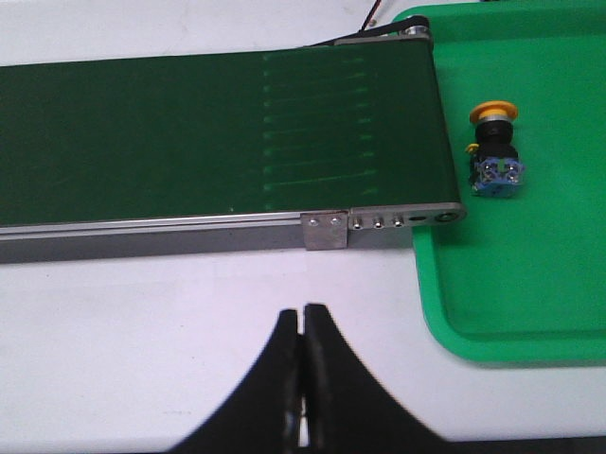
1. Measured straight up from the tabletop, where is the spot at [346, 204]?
6cm
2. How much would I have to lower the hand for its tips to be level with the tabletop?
23cm
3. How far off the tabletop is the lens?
35cm
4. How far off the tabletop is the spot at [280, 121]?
7cm
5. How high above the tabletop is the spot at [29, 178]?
7cm
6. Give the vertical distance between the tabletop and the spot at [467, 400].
0cm
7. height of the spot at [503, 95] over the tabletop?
0cm
